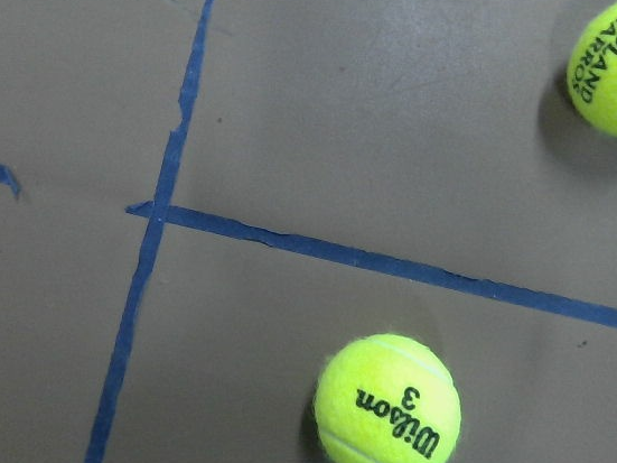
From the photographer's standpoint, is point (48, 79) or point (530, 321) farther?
point (48, 79)

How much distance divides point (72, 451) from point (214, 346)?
0.096 meters

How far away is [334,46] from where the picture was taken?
0.292 metres

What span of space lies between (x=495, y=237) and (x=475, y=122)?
0.064 metres

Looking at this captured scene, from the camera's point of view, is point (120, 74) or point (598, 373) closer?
point (598, 373)

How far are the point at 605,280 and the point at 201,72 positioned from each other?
0.827 feet

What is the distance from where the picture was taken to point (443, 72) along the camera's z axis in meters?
0.288

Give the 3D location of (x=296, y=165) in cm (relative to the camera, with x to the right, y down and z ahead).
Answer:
(-0.7, -3.7, 28.9)

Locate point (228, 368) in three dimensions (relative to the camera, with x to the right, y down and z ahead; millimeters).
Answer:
(-44, 75, 285)

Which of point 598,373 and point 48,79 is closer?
point 598,373

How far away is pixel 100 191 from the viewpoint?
29.4 centimetres

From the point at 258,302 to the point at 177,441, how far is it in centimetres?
8.7

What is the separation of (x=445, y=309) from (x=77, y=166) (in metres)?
0.220

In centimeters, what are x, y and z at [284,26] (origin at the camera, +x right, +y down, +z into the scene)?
(-1.3, -11.6, 29.4)

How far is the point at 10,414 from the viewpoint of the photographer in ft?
0.950

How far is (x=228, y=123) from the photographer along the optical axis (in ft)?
0.960

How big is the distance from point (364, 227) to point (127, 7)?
7.27 inches

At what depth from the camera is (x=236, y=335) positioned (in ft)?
0.938

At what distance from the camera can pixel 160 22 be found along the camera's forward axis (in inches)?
11.71

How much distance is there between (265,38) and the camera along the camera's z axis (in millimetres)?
294

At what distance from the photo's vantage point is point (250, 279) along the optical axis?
0.942 ft
